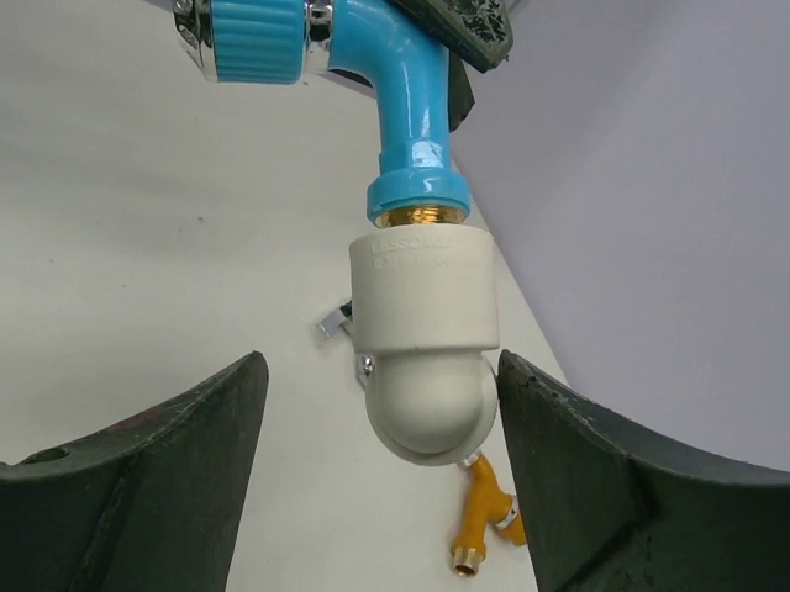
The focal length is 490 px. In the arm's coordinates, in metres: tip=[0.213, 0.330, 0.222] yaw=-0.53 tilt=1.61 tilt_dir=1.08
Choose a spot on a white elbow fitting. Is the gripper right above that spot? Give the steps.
White elbow fitting: at (424, 290)
Where the gripper would land: (382, 365)
Offset right in the image ~ -0.019 m (measured parallel to the ground, though from here the point appears right of the landing spot)
Offset up in the image ~ -0.010 m (measured parallel to the ground, though from here the point appears above the landing spot)
Image right, in the arm's axes = (cos(yaw), sin(yaw)) = (cos(-0.53), sin(-0.53)) = (0.863, -0.506)
Image up, in the arm's axes = (-sin(yaw), cos(yaw)) = (0.506, 0.863)
Move = offset right * image right + offset up * image up = -0.019 * (0.863, -0.506) + (-0.010) * (0.506, 0.863) = (-0.021, 0.001) m
New position = tip + move = (0.213, 0.330) + (-0.021, 0.001) = (0.192, 0.331) m
Length of the move = sqrt((-0.021)**2 + 0.001**2) = 0.021 m
Lined up (within 0.02 m)? 0.021 >= 0.02, so no
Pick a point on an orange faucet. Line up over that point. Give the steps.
Orange faucet: at (489, 505)
Where the gripper would land: (382, 365)
Offset right in the image ~ 0.261 m
Offset up in the image ~ 0.069 m (measured parallel to the ground, though from here the point appears below the landing spot)
Image right, in the arm's axes = (cos(yaw), sin(yaw)) = (cos(-0.53), sin(-0.53)) = (0.863, -0.506)
Image up, in the arm's axes = (-sin(yaw), cos(yaw)) = (0.506, 0.863)
Move = offset right * image right + offset up * image up = 0.261 * (0.863, -0.506) + 0.069 * (0.506, 0.863) = (0.260, -0.073) m
New position = tip + move = (0.213, 0.330) + (0.260, -0.073) = (0.473, 0.257) m
Length of the move = sqrt(0.260**2 + (-0.073)**2) = 0.270 m
Lined up already (within 0.02 m)? 0.270 >= 0.02, so no
